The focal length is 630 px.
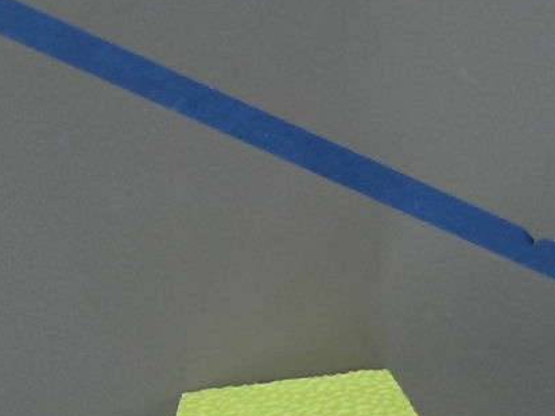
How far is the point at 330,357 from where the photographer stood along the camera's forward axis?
0.184 meters

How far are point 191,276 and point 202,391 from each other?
33mm

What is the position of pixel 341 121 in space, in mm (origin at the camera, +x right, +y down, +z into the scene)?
(18, -24, 176)

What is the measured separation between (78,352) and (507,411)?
12.8 cm

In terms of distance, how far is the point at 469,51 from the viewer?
0.575 feet

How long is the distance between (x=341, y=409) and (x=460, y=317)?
0.051 meters

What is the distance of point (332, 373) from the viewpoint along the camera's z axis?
184mm

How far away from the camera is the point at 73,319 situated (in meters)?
0.180

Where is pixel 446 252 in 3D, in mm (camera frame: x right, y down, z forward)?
(49, 13, 181)

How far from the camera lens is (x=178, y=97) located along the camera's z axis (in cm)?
17.4

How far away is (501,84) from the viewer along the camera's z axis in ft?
0.580

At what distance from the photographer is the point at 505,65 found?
0.176 m

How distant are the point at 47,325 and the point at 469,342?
12.3 cm

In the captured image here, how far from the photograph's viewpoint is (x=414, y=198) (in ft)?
0.589

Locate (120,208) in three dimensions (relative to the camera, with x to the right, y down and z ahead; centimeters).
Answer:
(-4.4, 0.0, 17.7)

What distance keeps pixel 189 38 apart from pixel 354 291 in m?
0.085

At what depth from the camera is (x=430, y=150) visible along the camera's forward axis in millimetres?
178

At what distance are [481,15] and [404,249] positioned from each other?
69 mm
